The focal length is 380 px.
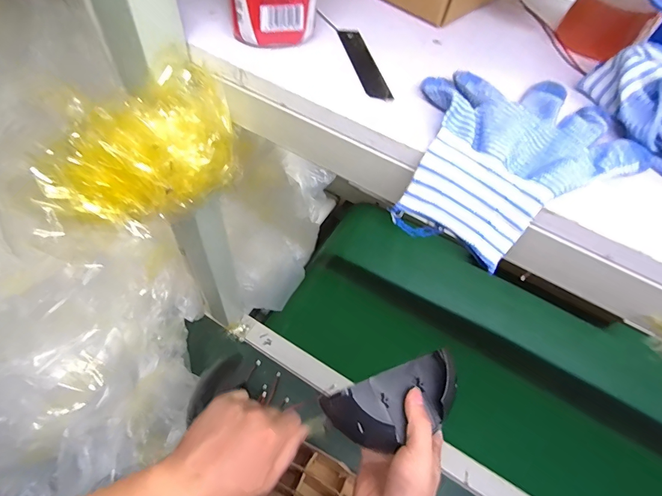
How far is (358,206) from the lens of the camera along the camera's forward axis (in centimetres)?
92.0

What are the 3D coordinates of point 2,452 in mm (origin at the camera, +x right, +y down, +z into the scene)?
(-403, 251, 453)

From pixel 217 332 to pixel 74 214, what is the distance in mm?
477

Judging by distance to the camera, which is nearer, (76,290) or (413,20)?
(413,20)

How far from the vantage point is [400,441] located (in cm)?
32.6

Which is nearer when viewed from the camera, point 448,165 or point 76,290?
point 448,165

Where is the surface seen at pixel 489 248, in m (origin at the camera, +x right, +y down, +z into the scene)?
(0.101, 0.000, 0.248)

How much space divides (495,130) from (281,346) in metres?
0.54

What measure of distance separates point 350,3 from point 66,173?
27.7 cm

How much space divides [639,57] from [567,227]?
15.7 cm

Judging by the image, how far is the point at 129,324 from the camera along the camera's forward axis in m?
0.57

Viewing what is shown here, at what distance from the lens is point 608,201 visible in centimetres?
25.0

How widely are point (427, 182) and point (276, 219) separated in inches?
20.16

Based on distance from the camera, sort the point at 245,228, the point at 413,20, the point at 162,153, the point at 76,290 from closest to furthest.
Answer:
the point at 162,153 < the point at 413,20 < the point at 76,290 < the point at 245,228

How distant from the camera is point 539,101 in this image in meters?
0.29

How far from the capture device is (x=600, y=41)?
35.7 centimetres

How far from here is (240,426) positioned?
0.31 metres

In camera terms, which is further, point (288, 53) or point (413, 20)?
point (413, 20)

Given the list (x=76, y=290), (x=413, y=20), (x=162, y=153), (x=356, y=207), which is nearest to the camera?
(x=162, y=153)

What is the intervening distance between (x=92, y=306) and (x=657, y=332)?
617 mm

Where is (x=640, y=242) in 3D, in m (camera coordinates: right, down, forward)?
(0.183, -0.003, 0.233)

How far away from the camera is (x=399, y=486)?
0.977 feet

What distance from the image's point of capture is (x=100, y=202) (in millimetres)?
240
